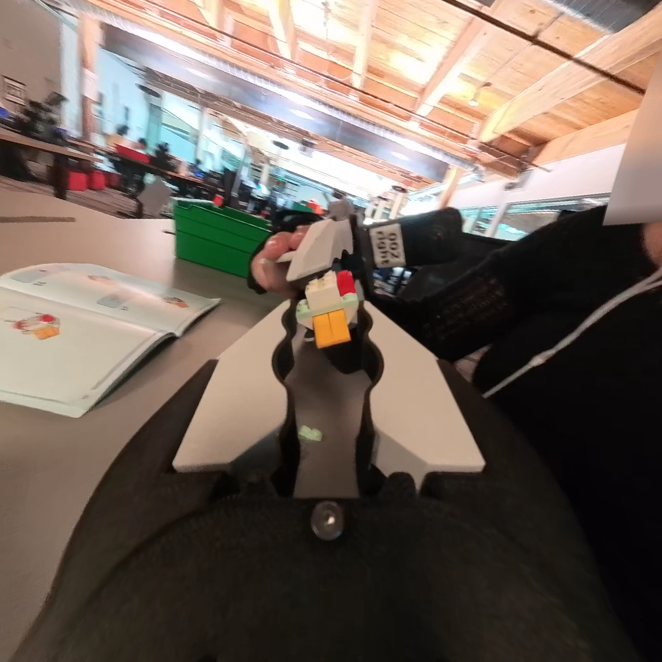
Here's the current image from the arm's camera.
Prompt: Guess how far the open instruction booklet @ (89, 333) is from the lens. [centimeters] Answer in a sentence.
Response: The open instruction booklet @ (89, 333) is at a depth of 22.5 centimeters.

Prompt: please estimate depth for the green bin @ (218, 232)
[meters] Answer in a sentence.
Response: The distance from the camera to the green bin @ (218, 232) is 0.503 meters.

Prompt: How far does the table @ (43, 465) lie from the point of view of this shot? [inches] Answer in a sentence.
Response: The table @ (43, 465) sits 5.6 inches from the camera.

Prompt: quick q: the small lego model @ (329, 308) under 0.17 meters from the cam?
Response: yes

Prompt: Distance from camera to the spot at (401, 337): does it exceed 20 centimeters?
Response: no

